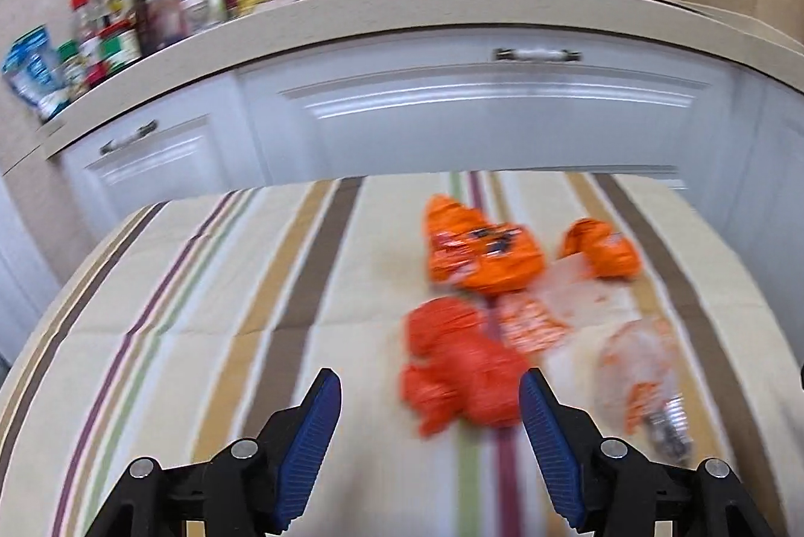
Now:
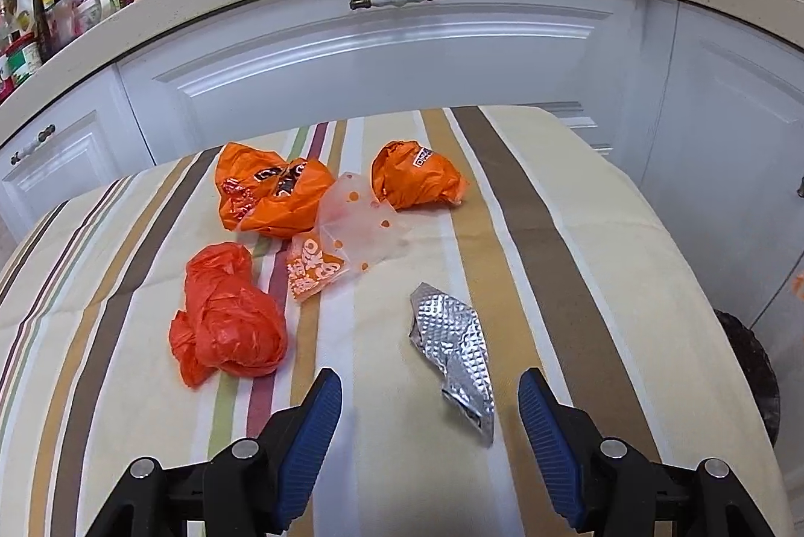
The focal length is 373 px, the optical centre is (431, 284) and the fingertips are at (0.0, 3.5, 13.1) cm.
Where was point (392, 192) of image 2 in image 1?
[589, 265]
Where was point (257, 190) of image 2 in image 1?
[472, 248]
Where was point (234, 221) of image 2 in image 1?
[444, 274]
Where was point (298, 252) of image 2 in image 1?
[513, 312]
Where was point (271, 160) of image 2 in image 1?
[479, 219]
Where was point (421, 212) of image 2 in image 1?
[604, 283]
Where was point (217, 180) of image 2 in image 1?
[427, 231]
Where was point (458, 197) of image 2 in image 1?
[636, 274]
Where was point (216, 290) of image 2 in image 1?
[489, 353]
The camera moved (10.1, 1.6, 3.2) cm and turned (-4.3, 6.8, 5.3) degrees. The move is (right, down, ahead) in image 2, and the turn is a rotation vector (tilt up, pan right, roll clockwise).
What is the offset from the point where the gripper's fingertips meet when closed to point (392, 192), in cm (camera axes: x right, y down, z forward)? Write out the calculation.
Same point in image 1: (589, 265)
Lens distortion: too large to triangulate
Estimated depth ≈ 22.6 cm
Right of the camera ≈ -2.5 cm
Down from the camera ≈ -5.7 cm
Offset = (right, down, depth) − fingertips = (-2.5, -5.7, 22.6) − (0.0, 3.5, 13.1) = (-2.5, -9.2, 9.5) cm
Would closing now pinch that exact spot? no
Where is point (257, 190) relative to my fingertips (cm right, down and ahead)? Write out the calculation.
Same point in image 1: (472, 248)
Lens distortion: too large to triangulate
Estimated depth ≈ 20.3 cm
Right of the camera ≈ -10.5 cm
Down from the camera ≈ -5.7 cm
Offset = (right, down, depth) − fingertips = (-10.5, -5.7, 20.3) − (0.0, 3.5, 13.1) = (-10.5, -9.2, 7.2) cm
Would closing now pinch that exact spot? no
